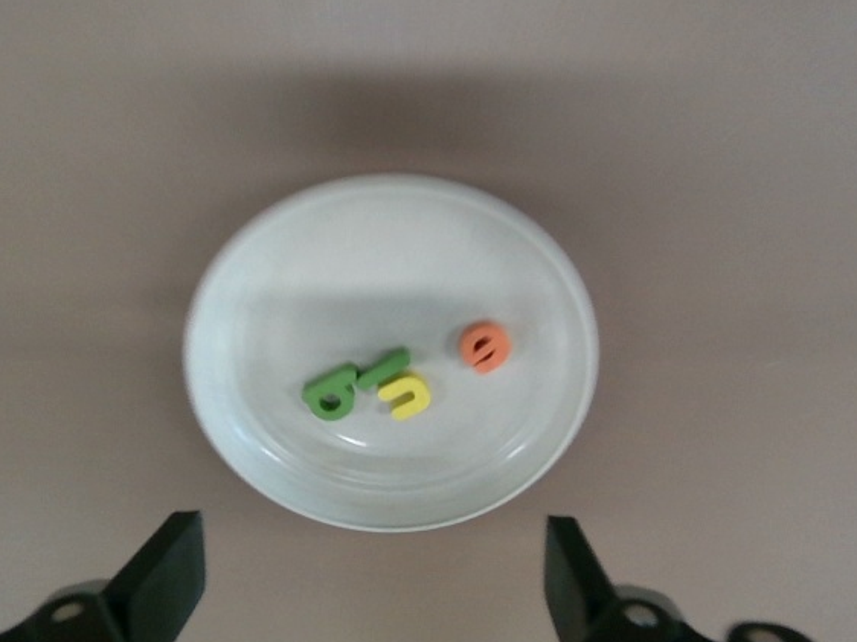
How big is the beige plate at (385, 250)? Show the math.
Physical size ~ 19.9 cm
Opposite edges: (183, 354), (598, 354)
Size in pixels = 598 - 183 = 415 px
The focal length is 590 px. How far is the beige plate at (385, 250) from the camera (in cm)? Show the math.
Distance = focal length * physical size / size in pixels = 590 * 19.9 / 415 = 28.3 cm
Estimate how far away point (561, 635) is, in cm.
13.2
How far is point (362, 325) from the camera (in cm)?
29.9
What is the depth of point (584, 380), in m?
0.294
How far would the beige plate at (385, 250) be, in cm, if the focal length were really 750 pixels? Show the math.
Distance = focal length * physical size / size in pixels = 750 * 19.9 / 415 = 36.0 cm
